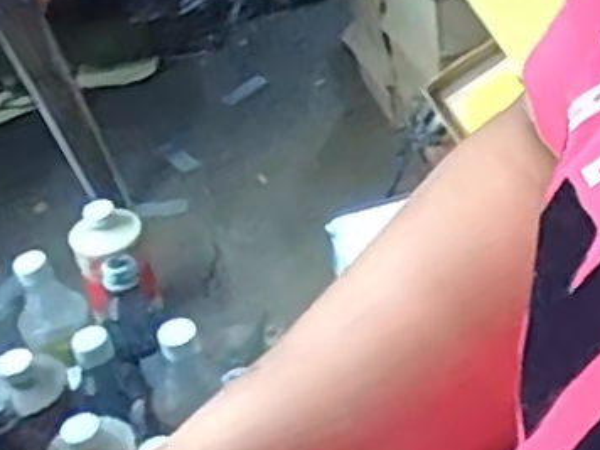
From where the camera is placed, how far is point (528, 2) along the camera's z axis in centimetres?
104.0

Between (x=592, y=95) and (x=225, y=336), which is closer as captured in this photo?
(x=592, y=95)

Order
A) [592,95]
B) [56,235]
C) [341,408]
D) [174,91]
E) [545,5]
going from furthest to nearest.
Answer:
[174,91], [56,235], [545,5], [341,408], [592,95]

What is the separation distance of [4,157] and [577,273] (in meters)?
1.36

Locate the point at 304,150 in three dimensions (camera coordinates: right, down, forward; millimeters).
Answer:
(6, -100, 1321)

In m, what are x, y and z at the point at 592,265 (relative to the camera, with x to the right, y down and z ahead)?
(0.059, 0.008, 0.196)

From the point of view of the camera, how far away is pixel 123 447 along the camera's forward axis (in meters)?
0.81

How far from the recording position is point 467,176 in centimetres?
35.2

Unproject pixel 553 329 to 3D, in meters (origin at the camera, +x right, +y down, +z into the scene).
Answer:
(0.054, 0.022, 0.206)

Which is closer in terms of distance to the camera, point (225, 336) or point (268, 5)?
point (225, 336)

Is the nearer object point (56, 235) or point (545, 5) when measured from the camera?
point (545, 5)

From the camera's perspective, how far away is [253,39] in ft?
5.27

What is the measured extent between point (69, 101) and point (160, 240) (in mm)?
206

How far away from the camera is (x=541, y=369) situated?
0.21 metres

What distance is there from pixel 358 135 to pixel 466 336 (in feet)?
3.37

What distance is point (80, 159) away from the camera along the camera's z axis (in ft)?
4.20

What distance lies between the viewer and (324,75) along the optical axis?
1.48 m

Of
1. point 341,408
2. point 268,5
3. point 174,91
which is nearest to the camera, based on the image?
point 341,408

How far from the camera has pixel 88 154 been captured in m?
1.28

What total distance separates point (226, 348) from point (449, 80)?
0.37 metres

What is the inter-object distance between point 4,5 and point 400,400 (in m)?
0.89

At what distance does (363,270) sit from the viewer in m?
0.35

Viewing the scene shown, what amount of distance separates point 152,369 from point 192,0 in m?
0.81
